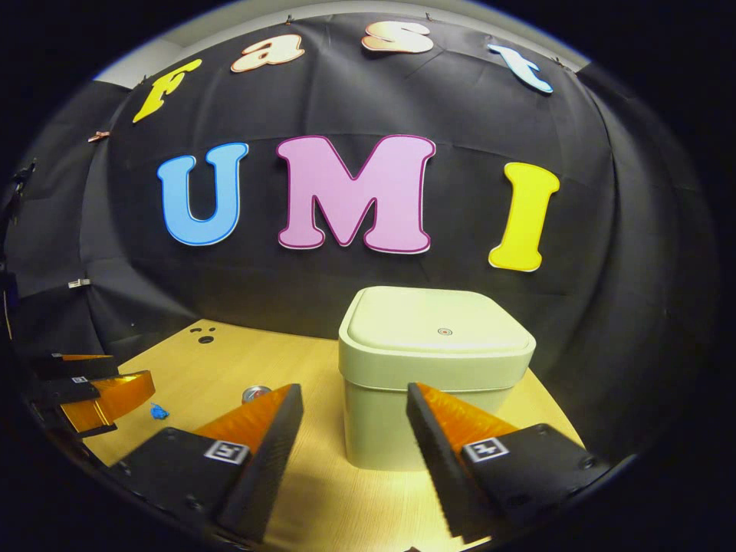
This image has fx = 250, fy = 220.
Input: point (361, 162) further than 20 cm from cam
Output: yes
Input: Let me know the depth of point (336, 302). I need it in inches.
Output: About 25.0 in.
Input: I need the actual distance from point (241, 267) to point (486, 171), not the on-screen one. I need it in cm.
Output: I get 66.5 cm.
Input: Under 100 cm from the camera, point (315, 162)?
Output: yes
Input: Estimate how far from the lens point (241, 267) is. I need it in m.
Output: Estimated at 0.601 m.
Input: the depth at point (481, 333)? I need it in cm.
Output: Its depth is about 21.2 cm.
